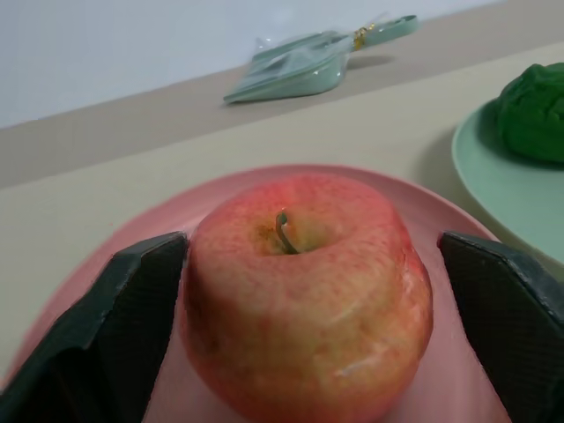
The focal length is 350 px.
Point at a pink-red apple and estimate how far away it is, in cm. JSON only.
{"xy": [314, 335], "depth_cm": 6.9}
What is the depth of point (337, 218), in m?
0.090
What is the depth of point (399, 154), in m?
0.235
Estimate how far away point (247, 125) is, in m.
0.330
